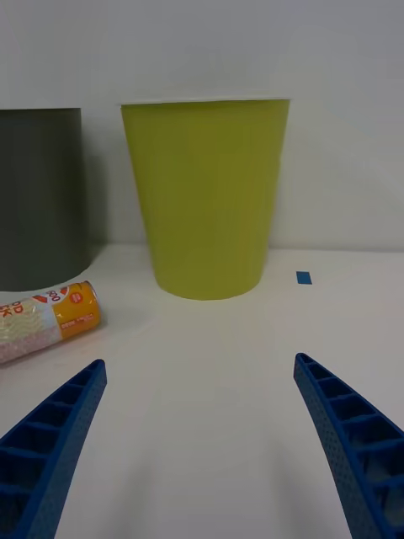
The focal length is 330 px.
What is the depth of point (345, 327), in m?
0.367
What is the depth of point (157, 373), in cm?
30.9
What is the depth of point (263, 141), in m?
0.338
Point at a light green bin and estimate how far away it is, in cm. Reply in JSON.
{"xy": [206, 191], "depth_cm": 34.9}
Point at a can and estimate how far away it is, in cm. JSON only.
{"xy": [46, 318], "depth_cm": 32.5}
